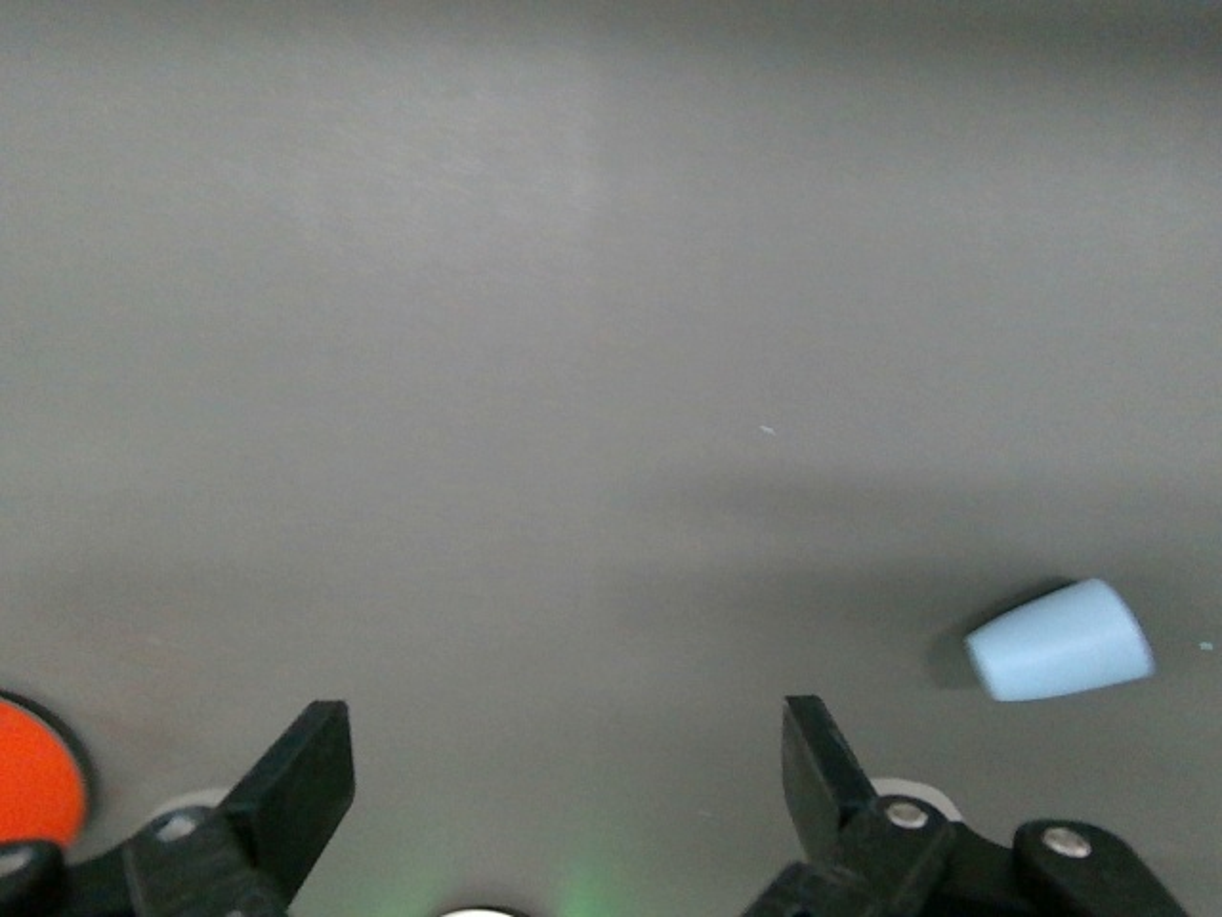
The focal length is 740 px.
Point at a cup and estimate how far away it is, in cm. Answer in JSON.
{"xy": [1060, 640], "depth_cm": 55.9}
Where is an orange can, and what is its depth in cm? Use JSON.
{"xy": [37, 768], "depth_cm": 64.5}
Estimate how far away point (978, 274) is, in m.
0.544
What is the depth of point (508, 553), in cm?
60.3
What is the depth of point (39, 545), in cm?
61.5
